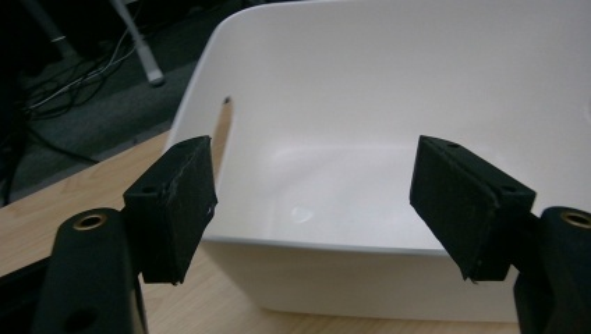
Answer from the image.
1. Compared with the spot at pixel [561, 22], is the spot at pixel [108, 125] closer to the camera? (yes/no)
no
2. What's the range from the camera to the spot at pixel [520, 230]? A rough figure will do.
Depth: 0.07 m.
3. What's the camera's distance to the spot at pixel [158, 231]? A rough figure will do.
The spot at pixel [158, 231] sits about 0.07 m away.
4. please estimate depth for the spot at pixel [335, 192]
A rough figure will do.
Roughly 0.28 m from the viewpoint.
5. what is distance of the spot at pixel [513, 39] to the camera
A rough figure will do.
The camera is 0.24 m from the spot at pixel [513, 39].
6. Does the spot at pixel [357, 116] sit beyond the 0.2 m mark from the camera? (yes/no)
yes
